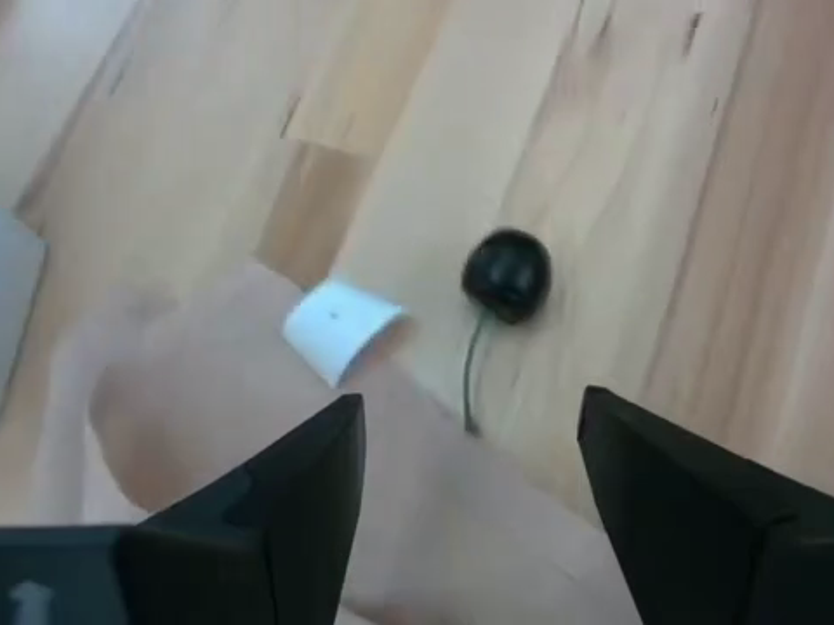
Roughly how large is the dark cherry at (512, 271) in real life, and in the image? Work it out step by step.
Physical span ≈ 2.4 cm
Endpoints: (482, 308), (538, 242)
Span in pixels = √((538 - 482)² + (308 - 242)²) = 87 px
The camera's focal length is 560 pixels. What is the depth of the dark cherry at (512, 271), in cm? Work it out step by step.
Distance = focal length × physical span / span in pixels = 560 × 2.4 / 87 = 15.4 cm
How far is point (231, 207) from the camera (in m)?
0.192
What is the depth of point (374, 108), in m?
0.193
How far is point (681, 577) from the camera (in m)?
0.072
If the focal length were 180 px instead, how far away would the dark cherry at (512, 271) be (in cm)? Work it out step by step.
Distance = focal length × physical span / span in pixels = 180 × 2.4 / 87 = 5.0 cm
